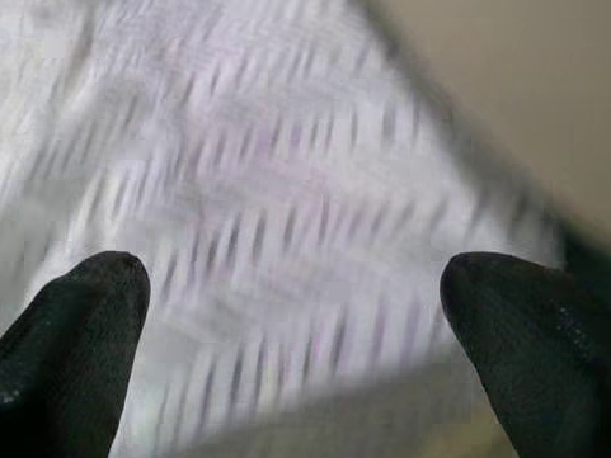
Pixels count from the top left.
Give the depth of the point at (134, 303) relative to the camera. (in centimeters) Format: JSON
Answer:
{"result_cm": 9.4}
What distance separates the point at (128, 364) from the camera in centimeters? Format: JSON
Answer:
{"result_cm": 9.1}
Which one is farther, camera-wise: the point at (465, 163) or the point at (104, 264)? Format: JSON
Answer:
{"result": "point at (465, 163)"}
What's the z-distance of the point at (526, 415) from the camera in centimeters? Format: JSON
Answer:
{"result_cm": 8.0}
